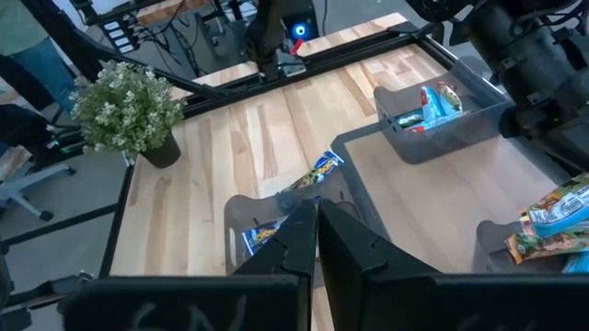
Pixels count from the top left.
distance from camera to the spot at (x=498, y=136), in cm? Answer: About 49.3 centimeters.
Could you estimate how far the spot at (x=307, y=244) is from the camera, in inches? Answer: About 2.8 inches.
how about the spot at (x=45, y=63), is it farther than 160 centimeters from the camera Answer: Yep.
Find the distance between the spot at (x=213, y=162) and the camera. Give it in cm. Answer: About 62.2 centimeters.
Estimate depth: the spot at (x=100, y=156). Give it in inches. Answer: About 87.0 inches.
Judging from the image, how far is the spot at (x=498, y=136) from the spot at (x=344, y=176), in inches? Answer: About 10.3 inches.
